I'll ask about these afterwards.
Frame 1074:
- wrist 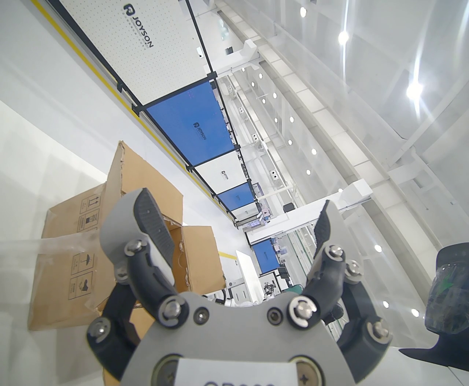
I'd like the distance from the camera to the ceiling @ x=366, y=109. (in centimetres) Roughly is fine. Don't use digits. four hundred seventy-five centimetres
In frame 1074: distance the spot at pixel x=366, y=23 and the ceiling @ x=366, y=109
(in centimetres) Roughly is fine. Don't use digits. two hundred five centimetres
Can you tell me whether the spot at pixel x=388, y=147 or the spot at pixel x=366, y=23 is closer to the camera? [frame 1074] the spot at pixel x=366, y=23
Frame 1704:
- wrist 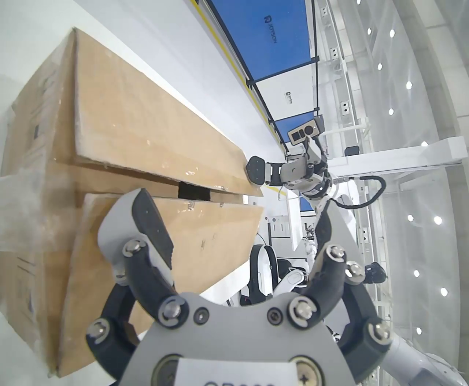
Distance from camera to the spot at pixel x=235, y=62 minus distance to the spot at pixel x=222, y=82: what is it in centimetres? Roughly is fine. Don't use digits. thirty-three centimetres
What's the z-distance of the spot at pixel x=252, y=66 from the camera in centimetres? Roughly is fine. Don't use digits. two hundred sixty-one centimetres
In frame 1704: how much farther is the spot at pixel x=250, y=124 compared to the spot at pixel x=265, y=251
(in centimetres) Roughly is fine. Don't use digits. ninety-seven centimetres
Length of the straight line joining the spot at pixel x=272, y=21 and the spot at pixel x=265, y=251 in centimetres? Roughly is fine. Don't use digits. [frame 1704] two hundred seventy-four centimetres
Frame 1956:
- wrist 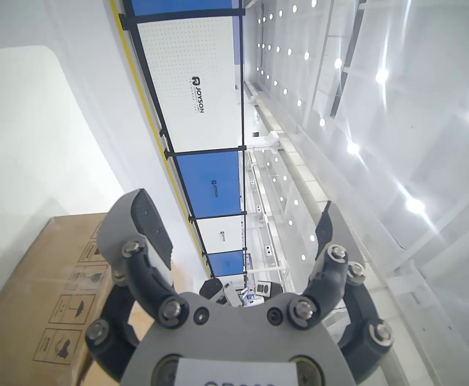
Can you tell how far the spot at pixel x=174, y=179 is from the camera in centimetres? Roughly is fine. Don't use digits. two hundred eighty centimetres
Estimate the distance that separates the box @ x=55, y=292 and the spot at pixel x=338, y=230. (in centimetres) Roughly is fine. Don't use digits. thirty-two centimetres
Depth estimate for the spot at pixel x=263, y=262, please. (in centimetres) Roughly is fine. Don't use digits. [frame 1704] one hundred eighty-eight centimetres
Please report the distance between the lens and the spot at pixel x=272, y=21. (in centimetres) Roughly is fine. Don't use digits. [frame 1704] one hundred ninety-eight centimetres
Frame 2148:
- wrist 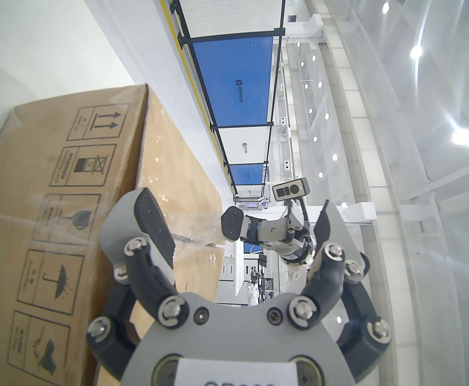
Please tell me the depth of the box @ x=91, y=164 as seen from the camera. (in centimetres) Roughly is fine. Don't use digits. twelve centimetres
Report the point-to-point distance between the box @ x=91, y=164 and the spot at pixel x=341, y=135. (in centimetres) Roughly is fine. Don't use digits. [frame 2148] seven hundred twenty-two centimetres
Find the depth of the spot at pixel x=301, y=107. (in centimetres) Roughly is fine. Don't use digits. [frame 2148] seven hundred forty-three centimetres
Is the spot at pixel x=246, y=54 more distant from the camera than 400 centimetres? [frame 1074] yes
